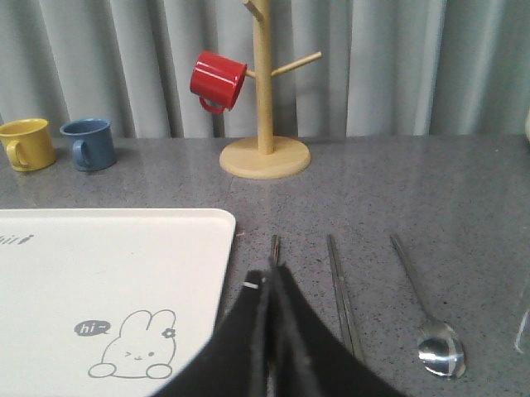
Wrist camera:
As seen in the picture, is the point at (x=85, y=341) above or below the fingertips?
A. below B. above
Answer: A.
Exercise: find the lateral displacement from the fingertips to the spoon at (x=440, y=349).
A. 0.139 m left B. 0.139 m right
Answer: B.
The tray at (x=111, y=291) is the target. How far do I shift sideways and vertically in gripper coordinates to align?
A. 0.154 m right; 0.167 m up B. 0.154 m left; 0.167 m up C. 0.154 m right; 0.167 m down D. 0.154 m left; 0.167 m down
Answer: D.
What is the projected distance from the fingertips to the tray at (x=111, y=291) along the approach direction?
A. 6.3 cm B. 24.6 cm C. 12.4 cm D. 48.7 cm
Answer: B.
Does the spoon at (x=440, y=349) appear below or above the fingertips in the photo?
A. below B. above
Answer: A.
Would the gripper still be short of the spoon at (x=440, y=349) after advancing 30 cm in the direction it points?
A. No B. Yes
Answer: A.
